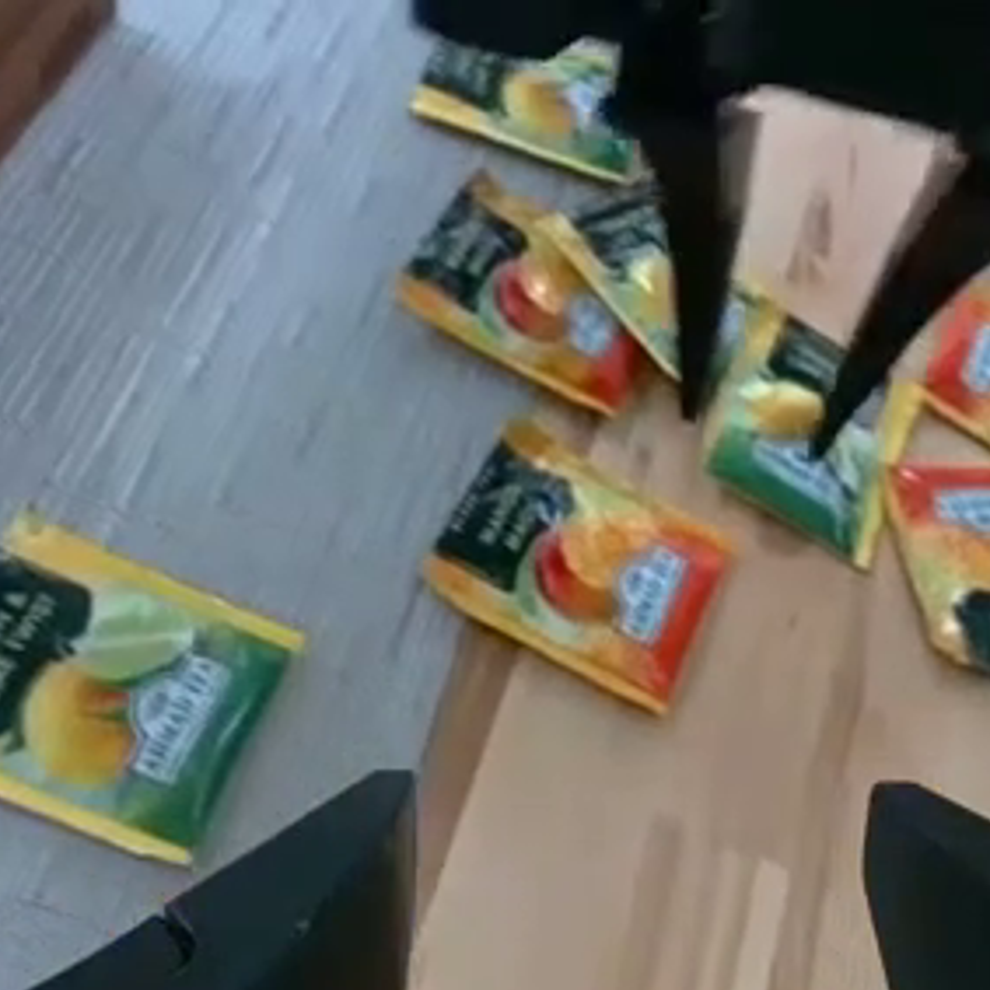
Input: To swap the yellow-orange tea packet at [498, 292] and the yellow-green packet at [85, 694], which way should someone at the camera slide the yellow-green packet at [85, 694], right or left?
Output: right
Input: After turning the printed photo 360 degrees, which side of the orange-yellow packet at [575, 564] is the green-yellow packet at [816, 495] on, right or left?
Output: right
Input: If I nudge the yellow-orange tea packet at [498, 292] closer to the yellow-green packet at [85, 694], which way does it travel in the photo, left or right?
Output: left
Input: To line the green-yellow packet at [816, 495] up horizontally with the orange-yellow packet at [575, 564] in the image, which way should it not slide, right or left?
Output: right
